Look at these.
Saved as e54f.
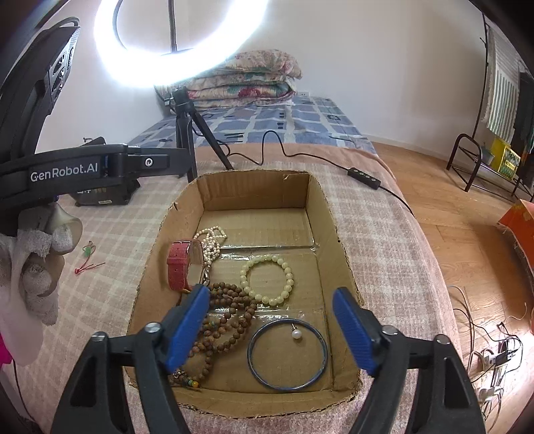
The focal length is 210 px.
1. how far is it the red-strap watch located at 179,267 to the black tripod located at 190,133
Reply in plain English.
Best guess: 221 millimetres.
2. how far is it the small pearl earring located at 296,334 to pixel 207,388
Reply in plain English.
That's roughly 97 millimetres.
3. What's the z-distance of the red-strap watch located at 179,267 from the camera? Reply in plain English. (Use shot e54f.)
Looks like 173 millimetres.
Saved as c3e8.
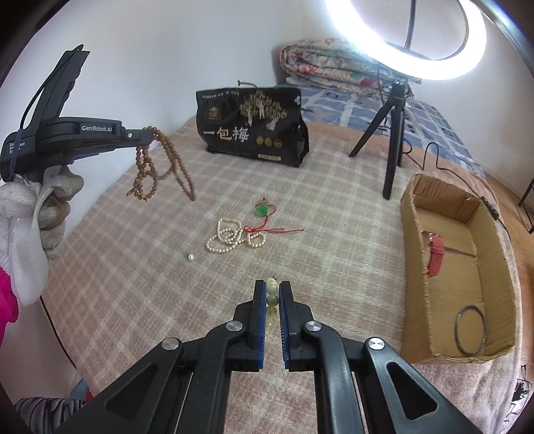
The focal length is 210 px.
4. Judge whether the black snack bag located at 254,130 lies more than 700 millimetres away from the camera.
Nope.
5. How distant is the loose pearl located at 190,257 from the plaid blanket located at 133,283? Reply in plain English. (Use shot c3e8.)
That's roughly 101 millimetres.
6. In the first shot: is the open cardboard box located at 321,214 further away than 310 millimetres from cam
Nope.
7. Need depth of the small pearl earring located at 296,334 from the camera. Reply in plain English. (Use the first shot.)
Roughly 172 millimetres from the viewpoint.
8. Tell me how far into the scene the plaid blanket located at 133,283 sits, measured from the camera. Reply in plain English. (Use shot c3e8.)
Close to 242 millimetres.
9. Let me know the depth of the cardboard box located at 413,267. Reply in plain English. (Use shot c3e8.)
186 millimetres from the camera.
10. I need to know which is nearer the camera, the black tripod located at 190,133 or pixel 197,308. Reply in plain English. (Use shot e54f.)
It's pixel 197,308.
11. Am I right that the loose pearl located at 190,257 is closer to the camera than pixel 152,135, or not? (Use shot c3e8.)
Nope.
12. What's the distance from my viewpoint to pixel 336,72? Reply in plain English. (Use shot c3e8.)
The camera is 779 millimetres from pixel 336,72.
